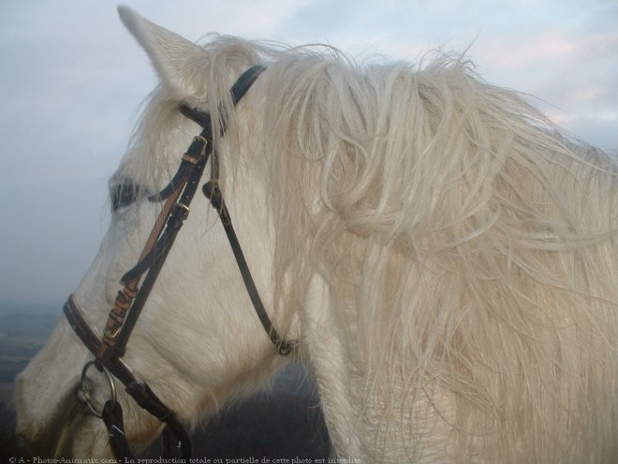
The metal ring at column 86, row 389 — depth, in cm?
Approx. 72.7 centimetres
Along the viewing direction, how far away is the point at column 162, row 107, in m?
Approx. 0.670 metres
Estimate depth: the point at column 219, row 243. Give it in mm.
Approx. 637 millimetres
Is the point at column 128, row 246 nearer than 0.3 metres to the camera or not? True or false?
False
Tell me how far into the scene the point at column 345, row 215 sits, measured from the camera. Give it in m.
Approx. 0.578 metres
